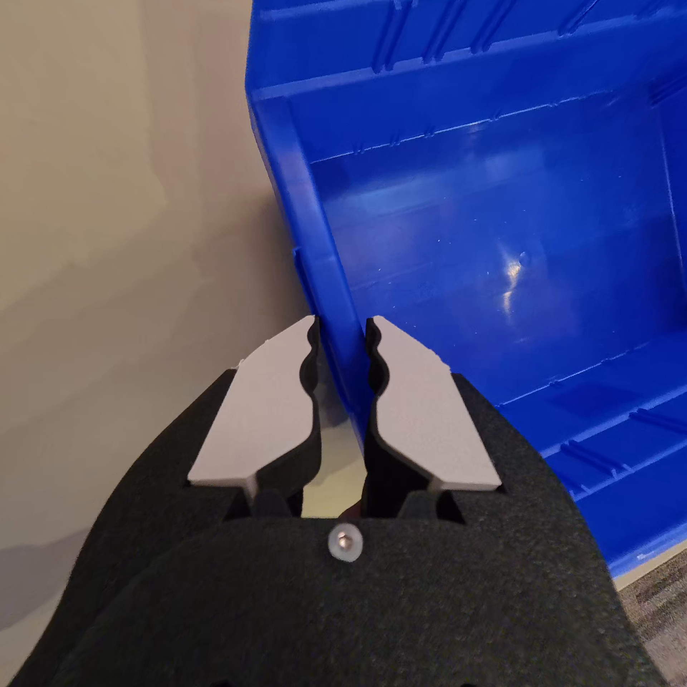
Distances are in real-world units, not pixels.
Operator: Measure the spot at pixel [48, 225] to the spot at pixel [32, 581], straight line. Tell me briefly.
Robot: Roughly 7.5 inches in a straight line.
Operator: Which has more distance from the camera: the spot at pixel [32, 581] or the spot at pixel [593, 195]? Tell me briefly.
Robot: The spot at pixel [593, 195] is further away.
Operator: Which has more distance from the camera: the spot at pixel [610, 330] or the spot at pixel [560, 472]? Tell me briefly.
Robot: The farther one is the spot at pixel [610, 330].
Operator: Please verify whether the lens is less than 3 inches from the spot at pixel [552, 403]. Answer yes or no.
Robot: no
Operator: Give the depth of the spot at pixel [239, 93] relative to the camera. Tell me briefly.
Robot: The depth is 6.3 inches.
